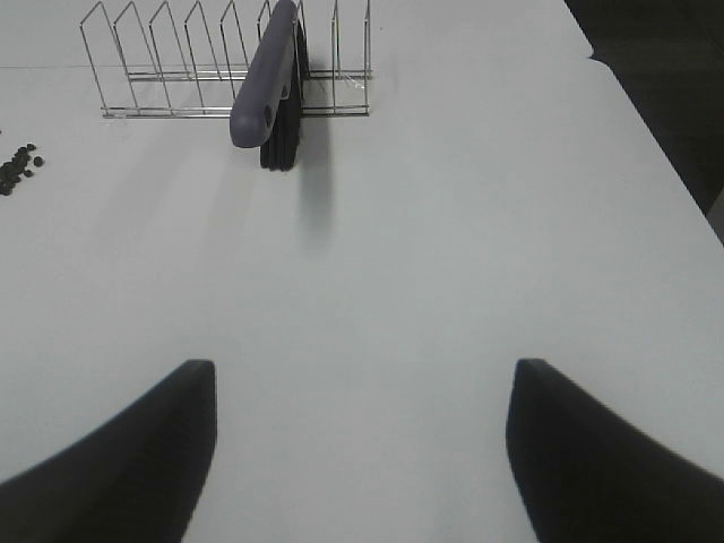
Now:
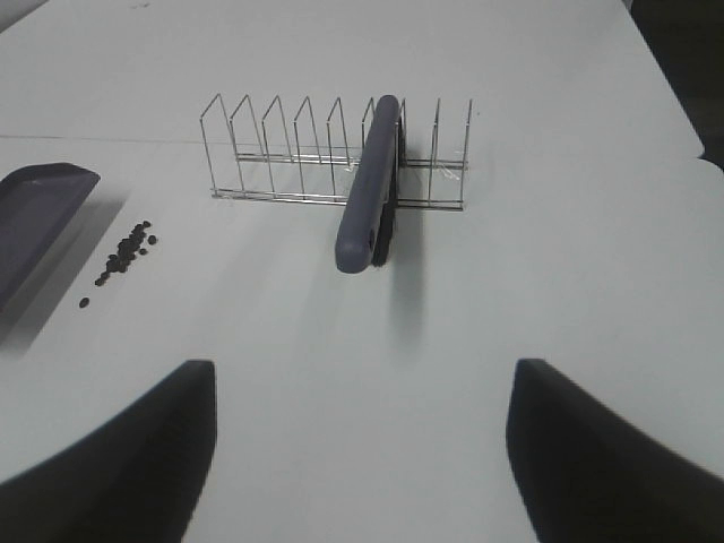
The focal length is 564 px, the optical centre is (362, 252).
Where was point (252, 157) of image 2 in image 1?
[145, 77]
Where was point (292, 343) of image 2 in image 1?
[199, 247]
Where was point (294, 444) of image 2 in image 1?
[206, 336]
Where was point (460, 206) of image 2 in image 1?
[366, 111]
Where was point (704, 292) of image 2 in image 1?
[596, 170]
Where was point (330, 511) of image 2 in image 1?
[247, 392]
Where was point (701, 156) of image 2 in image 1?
[592, 56]
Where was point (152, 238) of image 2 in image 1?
[38, 159]
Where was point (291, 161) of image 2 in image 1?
[188, 79]
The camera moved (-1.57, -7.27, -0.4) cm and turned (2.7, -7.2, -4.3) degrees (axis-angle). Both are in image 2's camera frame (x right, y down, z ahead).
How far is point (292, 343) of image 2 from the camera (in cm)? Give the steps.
In image 1: (199, 247)
Lens distortion: small
Corrected for the turn = (199, 247) rotated by (-2.7, 7.2, 4.3) degrees = (273, 264)
Parallax in y = 264 − 343 = -79 px
Pixels from centre = 264 − 252 = 12 px
Depth = (focal length × move down − pixels from centre × move ahead) / parallax = (564 × (-7.27) − 12 × (-0.4)) / (-79) = (-4100.28 − (-4.8)) / (-79) = -4095.48 / (-79) = 51.8 cm
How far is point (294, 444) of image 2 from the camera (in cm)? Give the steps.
In image 1: (206, 336)
Lens distortion: small
Corrected for the turn = (206, 336) rotated by (-2.7, 7.2, 4.3) degrees = (273, 352)
Parallax in y = 352 − 444 = -92 px
Pixels from centre = 352 − 252 = 100 px
Depth = (focal length × move down − pixels from centre × move ahead) / parallax = (564 × (-7.27) − 100 × (-0.4)) / (-92) = (-4100.28 − (-40)) / (-92) = -4060.28 / (-92) = 44.1 cm
